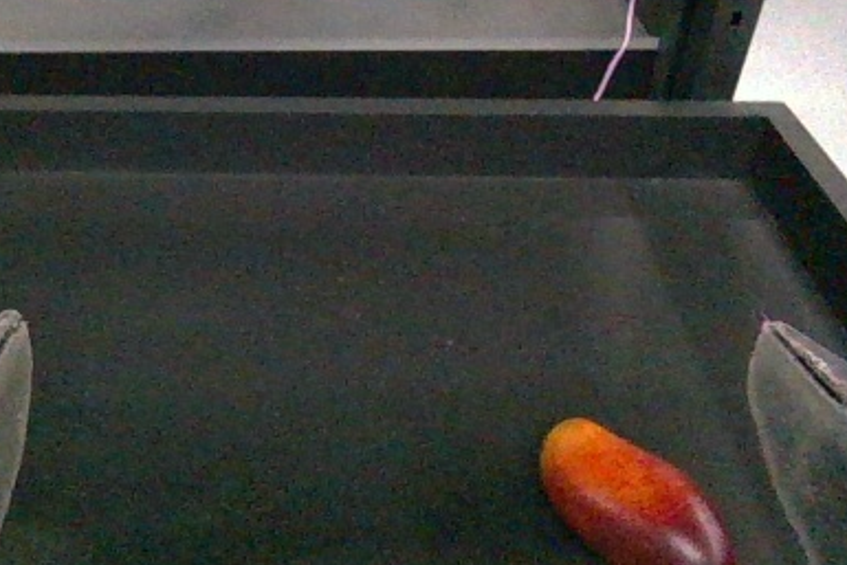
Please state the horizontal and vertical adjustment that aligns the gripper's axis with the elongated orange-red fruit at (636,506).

16.7 cm to the right and 34.0 cm down

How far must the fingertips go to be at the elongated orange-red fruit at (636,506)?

45.0 cm

